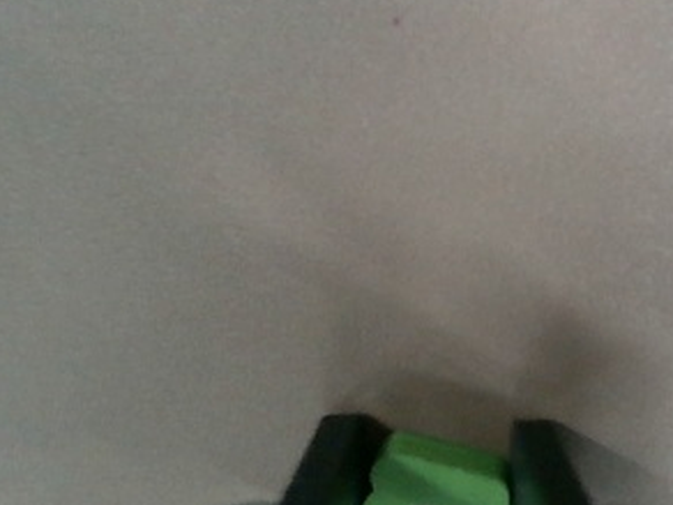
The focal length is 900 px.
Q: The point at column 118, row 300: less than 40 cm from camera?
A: yes
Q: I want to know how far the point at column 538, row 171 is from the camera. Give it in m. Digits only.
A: 0.14
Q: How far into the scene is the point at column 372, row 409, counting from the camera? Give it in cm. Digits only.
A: 16
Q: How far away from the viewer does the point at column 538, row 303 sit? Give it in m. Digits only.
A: 0.15
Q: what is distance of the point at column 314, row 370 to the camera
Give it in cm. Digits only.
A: 16
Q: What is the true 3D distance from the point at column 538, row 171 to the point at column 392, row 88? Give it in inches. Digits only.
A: 1
